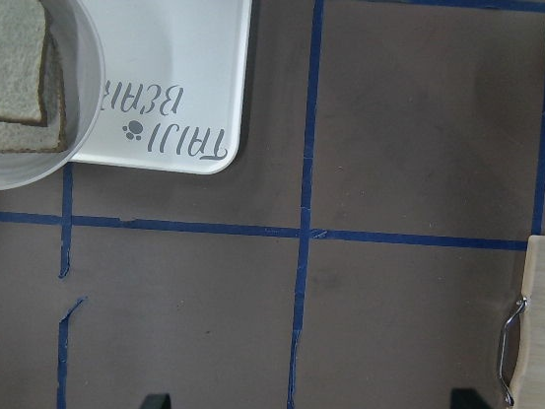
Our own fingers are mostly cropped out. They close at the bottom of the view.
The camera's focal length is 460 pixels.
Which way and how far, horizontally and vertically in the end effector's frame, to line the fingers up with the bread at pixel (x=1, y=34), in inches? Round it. 9in to the left, 7in up
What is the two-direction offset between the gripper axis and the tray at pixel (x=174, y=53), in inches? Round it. 4in to the left, 8in up
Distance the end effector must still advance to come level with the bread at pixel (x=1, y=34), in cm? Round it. About 20cm
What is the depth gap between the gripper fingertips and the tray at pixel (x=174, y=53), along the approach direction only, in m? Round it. About 0.32m
